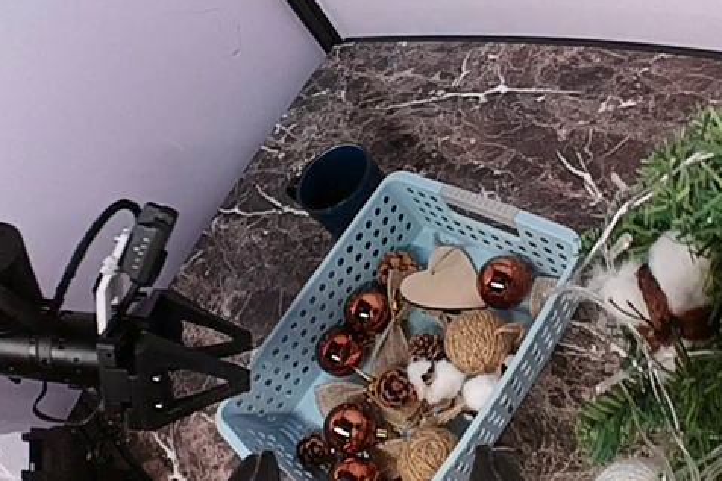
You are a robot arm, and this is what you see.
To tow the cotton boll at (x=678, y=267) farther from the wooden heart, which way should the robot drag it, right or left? Right.
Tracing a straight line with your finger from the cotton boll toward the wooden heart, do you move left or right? Left.
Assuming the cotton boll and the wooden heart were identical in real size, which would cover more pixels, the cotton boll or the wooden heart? The cotton boll.
